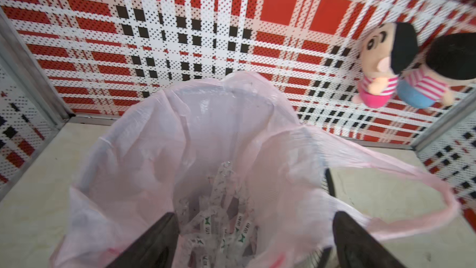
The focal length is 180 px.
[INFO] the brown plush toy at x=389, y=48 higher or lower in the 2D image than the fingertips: higher
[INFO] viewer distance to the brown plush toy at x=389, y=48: 0.342m
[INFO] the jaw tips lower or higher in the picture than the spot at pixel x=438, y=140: lower
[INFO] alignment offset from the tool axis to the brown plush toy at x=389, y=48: 0.257m right, then 0.046m up
